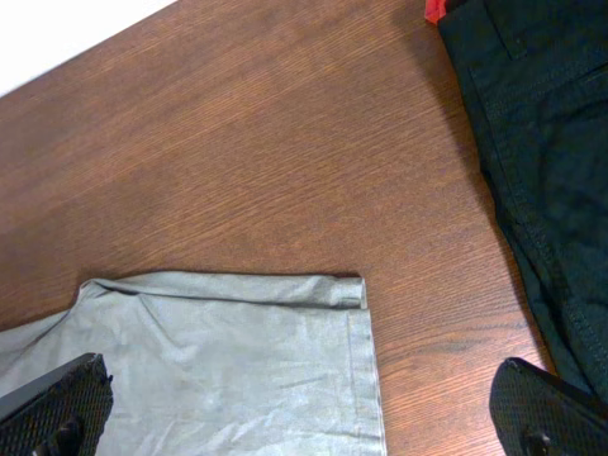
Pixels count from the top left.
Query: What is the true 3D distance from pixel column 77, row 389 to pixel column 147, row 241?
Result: Roughly 344 mm
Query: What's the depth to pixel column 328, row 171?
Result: Roughly 382 mm
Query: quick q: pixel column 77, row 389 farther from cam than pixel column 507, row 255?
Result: No
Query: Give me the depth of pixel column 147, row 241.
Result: Roughly 407 mm
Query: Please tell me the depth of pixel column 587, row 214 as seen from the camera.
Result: Roughly 321 mm
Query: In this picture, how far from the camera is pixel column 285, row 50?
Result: Roughly 404 mm
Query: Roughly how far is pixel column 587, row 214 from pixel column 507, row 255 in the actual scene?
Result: Roughly 66 mm
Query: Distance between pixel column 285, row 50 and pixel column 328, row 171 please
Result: Roughly 132 mm
